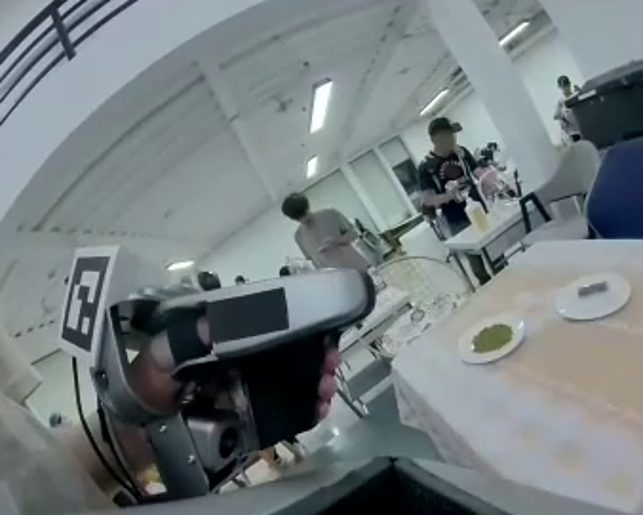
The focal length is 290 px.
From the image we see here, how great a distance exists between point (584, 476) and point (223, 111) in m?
3.005

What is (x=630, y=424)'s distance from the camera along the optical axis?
0.171 metres

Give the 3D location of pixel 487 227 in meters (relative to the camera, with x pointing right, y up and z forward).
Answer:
(1.031, 0.230, 1.637)

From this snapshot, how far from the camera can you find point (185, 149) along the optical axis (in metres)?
2.878

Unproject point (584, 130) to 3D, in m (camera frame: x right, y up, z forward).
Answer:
(1.476, 0.861, 1.243)

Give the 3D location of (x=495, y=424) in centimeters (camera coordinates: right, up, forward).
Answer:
(24.9, -24.3, 32.2)

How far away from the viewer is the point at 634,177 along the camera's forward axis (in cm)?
55.0

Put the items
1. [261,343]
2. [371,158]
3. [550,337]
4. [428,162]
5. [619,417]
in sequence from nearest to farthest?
1. [261,343]
2. [619,417]
3. [550,337]
4. [428,162]
5. [371,158]

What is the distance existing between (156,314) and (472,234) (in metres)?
1.972

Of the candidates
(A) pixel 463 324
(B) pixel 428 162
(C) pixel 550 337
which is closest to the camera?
(C) pixel 550 337

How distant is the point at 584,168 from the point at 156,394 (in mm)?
1738

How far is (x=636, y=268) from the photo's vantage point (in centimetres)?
36.4

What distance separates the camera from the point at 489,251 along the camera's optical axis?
161.4 centimetres

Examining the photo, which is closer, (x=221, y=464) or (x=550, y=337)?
(x=221, y=464)

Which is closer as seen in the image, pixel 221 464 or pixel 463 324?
pixel 221 464

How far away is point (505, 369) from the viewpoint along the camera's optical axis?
40.9 cm

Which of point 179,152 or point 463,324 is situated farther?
point 179,152

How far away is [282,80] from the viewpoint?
2766 mm

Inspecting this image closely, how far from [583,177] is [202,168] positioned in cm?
353.4

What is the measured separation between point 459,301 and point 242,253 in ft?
14.572

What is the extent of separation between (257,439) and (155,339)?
0.268 ft

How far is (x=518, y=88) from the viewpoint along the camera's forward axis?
1.555 metres

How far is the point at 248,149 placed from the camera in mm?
3454
